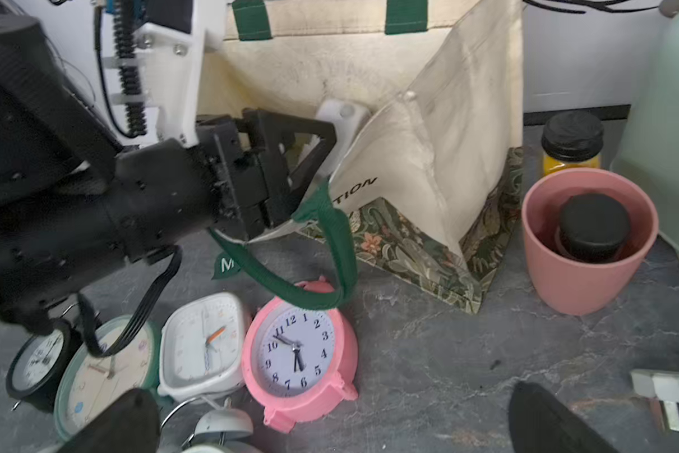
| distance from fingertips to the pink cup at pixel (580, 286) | 24.1 cm |
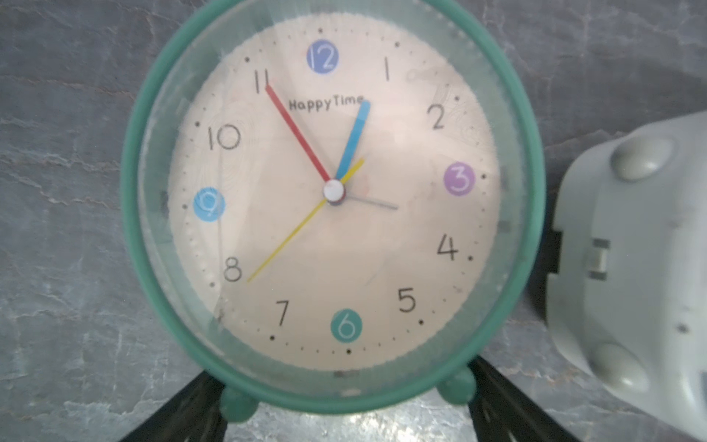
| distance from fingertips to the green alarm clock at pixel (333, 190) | 6.2 cm |
